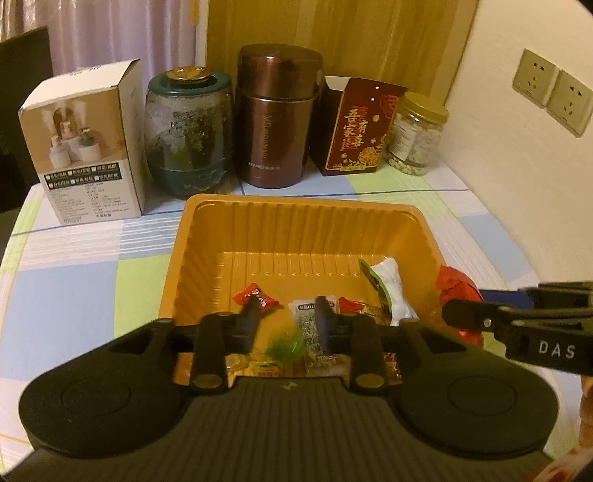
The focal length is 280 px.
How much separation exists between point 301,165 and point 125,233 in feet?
0.885

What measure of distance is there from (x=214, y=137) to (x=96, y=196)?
17.0cm

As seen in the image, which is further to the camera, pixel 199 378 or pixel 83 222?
pixel 83 222

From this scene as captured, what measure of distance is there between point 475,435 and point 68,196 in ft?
1.329

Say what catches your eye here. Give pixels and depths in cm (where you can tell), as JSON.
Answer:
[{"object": "orange plastic tray", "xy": [297, 202], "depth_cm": 29.7}, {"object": "red gift box", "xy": [356, 130], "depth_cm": 39.0}, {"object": "red snack packet", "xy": [456, 287], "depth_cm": 16.0}, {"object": "nut jar", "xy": [415, 137], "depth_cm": 43.8}, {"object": "small printed sachet", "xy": [308, 315]}, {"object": "small red candy", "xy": [256, 295]}]

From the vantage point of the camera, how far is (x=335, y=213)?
30.6cm

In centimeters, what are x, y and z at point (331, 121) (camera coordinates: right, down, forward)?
(6.0, -16.6, 38.0)

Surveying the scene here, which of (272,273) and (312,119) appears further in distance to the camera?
(312,119)

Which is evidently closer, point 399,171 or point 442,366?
point 442,366

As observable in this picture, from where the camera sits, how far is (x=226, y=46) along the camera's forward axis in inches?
12.62

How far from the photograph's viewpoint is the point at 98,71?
0.222m

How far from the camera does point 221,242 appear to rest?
12.21 inches

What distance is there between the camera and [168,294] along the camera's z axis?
0.671 feet

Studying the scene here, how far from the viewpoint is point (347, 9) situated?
0.317 m

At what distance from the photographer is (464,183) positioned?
0.522 meters

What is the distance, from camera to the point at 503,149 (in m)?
0.405

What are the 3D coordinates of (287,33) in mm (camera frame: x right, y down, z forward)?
(-5, -296, 330)

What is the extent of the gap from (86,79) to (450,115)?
0.672m
